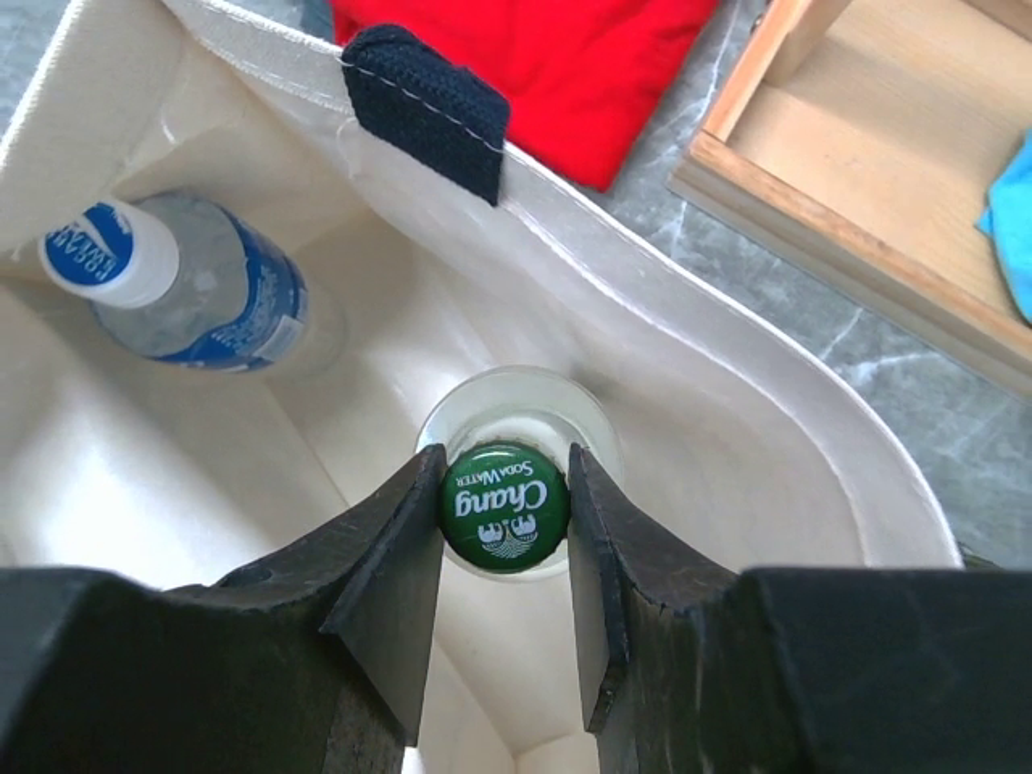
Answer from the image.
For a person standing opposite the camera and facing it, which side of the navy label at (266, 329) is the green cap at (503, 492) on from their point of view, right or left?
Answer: Left
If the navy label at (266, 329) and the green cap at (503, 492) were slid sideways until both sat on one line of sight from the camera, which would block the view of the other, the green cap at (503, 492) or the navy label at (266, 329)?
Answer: The green cap
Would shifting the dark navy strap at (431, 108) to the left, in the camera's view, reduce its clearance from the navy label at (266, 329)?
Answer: Yes
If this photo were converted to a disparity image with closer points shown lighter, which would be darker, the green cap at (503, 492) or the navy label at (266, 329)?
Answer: The navy label
